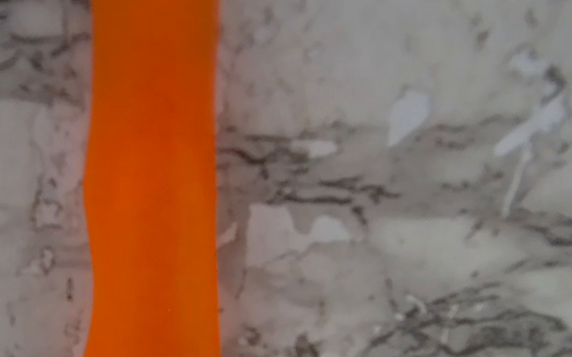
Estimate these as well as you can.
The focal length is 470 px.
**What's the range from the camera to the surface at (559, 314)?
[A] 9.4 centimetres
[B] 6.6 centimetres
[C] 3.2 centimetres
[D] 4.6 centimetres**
A

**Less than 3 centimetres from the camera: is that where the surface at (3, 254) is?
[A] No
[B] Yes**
A

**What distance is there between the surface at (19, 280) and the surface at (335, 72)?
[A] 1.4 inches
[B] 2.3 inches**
B

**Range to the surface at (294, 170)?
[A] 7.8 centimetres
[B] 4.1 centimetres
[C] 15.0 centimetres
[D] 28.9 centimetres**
A

